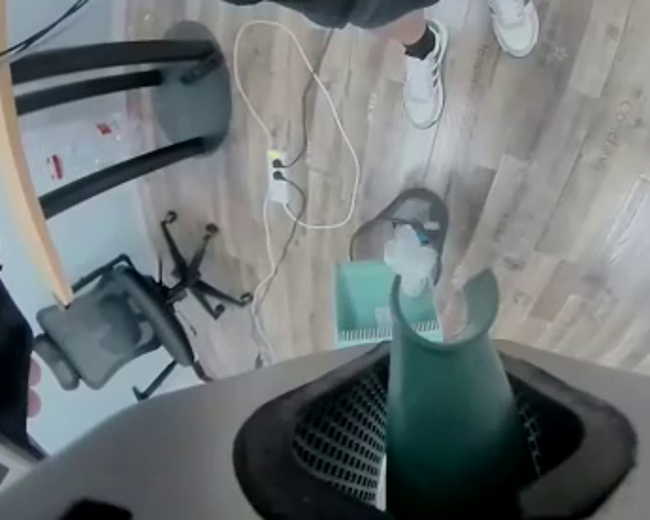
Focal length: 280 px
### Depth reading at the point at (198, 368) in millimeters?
around 2948 mm

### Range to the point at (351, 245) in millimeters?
around 1050 mm

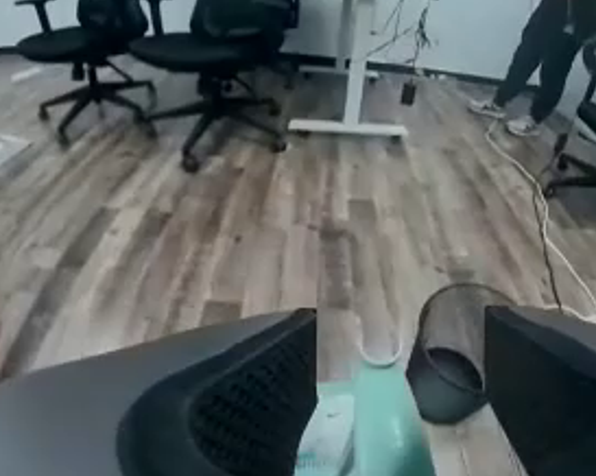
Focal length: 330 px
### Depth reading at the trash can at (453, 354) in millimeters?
around 794 mm

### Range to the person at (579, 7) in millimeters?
around 1029 mm

